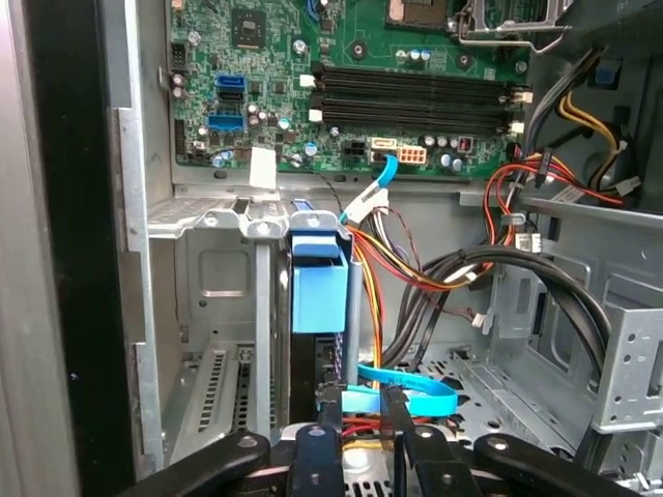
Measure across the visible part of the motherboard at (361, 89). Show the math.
Physical size ≈ 23.5 cm
Edges: (171, 89), (525, 89)
Apparent size = 525 - 171 = 354 px
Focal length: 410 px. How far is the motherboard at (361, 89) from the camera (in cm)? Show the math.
Depth = focal length × physical size / apparent size = 410 × 23.5 / 354 = 27.2 cm
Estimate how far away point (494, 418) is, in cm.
26.3
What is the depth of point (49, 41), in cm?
11.0
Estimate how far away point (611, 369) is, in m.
0.182
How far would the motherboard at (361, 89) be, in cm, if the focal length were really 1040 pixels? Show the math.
Depth = focal length × physical size / apparent size = 1040 × 23.5 / 354 = 69.0 cm
